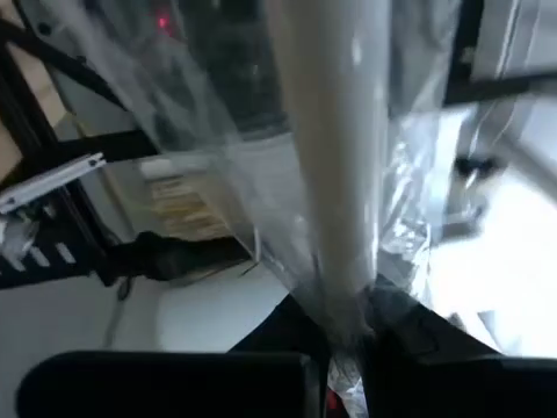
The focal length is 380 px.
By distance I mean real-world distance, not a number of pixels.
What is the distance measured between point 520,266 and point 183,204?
3027 millimetres

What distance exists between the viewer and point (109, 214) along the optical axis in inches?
110.69

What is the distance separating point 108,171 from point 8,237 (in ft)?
9.42

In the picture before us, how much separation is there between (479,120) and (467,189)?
2.395ft

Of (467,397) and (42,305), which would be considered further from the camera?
(42,305)

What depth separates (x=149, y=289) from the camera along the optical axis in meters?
3.25

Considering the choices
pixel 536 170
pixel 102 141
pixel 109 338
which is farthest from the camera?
pixel 536 170

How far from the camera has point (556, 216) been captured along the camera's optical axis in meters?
2.48

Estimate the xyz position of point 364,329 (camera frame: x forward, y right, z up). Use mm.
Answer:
(79, 19, -26)

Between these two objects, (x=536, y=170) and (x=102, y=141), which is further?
(x=536, y=170)

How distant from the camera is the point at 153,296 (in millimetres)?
3295

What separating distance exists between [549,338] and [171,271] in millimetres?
2933

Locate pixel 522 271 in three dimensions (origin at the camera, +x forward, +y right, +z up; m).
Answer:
(2.794, 1.912, -0.485)

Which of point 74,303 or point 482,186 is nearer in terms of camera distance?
point 74,303

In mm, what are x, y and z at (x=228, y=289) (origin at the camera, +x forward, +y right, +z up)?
(3601, -474, -767)

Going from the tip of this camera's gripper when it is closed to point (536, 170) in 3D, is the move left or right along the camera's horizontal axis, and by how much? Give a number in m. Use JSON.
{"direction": "right", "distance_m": 1.910}

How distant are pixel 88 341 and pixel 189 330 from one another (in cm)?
105.8

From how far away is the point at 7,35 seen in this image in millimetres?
513

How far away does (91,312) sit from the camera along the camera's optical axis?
2248mm

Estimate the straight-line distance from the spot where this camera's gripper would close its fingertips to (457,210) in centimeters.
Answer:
365.2

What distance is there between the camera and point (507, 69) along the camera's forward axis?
2835 millimetres

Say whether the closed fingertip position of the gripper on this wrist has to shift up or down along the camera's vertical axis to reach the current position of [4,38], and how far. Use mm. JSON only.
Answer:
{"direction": "up", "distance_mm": 243}

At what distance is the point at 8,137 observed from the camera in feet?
1.91

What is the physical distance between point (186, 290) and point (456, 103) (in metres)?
3.39

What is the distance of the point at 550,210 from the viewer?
2.53 meters

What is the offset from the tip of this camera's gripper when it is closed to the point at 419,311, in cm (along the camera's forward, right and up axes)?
(-3.6, 1.1, 0.0)

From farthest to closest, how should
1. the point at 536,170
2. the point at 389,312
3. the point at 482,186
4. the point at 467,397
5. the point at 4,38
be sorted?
the point at 482,186, the point at 536,170, the point at 4,38, the point at 389,312, the point at 467,397
